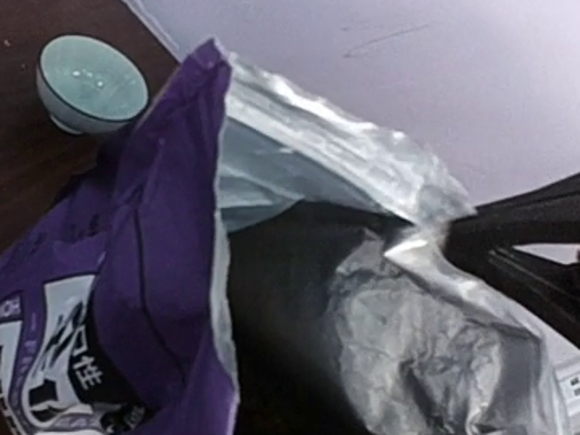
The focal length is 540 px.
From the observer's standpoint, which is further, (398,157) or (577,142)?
(577,142)

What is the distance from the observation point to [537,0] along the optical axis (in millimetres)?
535

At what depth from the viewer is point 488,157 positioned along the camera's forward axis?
0.629m

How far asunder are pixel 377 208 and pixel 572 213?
2.62 inches

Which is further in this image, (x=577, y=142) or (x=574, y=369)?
(x=577, y=142)

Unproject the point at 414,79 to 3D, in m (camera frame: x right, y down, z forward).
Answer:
(0.152, -0.166, 0.632)

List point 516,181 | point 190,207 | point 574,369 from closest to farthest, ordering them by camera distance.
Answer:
point 190,207, point 574,369, point 516,181

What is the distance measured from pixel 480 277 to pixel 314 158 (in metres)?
0.083

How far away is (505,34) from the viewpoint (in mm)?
566

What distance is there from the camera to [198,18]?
713 millimetres

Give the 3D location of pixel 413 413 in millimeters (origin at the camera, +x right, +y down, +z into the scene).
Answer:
(49, 74, 198)

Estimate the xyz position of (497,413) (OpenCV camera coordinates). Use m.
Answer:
(0.076, 0.068, 0.177)

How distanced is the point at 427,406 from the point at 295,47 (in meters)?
0.563

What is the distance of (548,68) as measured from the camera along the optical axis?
55.9cm

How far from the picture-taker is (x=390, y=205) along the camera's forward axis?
0.170 metres

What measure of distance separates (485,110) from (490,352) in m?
0.487

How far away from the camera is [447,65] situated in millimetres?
609

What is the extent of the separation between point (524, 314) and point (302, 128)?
11.8 centimetres

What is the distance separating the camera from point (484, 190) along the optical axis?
25.46 inches

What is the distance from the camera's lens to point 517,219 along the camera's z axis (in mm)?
173

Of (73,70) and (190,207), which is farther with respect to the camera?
(73,70)

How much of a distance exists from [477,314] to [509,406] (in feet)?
0.115

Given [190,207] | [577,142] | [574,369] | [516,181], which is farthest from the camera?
[516,181]
